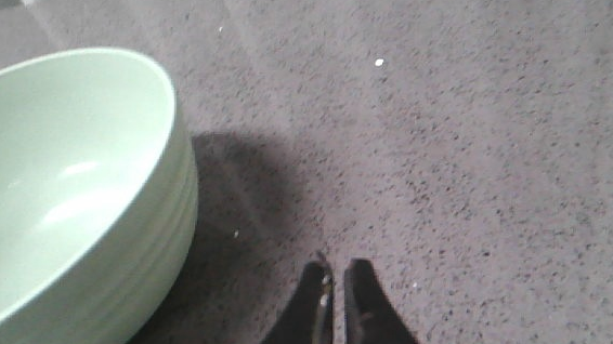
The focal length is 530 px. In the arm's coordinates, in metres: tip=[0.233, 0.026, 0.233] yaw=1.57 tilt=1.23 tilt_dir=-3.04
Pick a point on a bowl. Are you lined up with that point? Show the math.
Bowl: pixel (90, 173)
Spot straight below the gripper: below the picture
Offset right in the picture ≈ -0.174 m
Offset up in the picture ≈ 0.176 m
Picture right, in the arm's axes = (cos(yaw), sin(yaw)) = (cos(1.57), sin(1.57)) = (0.001, 1.000)
Picture up, in the arm's axes = (-sin(yaw), cos(yaw)) = (-1.000, 0.001)
Move = offset right × picture right + offset up × picture up = -0.174 × (0.001, 1.000) + 0.176 × (-1.000, 0.001) = (-0.176, -0.174) m
Target = tip + move = (0.233, 0.026) + (-0.176, -0.174) = (0.057, -0.148) m
Length of the move = √((-0.176)² + (-0.174)²) = 0.247 m
Lined up (within 0.02 m)? 0.247 ≥ 0.02, so no
